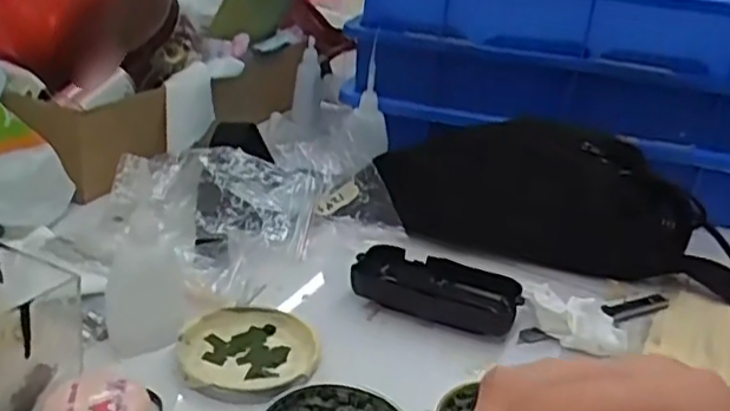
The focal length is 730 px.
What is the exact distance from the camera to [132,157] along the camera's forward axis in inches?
24.06

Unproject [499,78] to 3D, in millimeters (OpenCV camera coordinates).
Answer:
(128, -121, 699)

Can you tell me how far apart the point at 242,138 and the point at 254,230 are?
138 mm

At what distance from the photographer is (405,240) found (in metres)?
0.572

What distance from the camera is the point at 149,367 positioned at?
1.398 ft

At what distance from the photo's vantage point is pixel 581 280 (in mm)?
564

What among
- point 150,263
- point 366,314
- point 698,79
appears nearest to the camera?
point 150,263

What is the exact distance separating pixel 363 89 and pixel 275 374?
0.332 metres

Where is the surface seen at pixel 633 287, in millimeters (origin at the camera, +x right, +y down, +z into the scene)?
(202, 62, 551)

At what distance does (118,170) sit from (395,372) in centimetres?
29.8

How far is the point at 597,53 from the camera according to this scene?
0.645 m

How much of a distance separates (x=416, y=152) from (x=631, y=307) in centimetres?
21.3

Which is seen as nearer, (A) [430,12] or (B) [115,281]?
(B) [115,281]

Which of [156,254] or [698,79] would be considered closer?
[156,254]

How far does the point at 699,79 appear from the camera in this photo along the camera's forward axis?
636 millimetres

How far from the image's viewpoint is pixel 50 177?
1.741 feet

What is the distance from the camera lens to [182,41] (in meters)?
0.697

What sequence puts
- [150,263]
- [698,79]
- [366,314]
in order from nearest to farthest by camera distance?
[150,263]
[366,314]
[698,79]

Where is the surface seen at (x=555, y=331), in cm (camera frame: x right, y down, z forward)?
(12.4, 8.2, 47.5)

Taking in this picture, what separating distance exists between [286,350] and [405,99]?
34.4 centimetres

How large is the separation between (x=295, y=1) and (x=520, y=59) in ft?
1.044

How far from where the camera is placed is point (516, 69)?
2.261 ft

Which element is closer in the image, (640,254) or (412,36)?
(640,254)
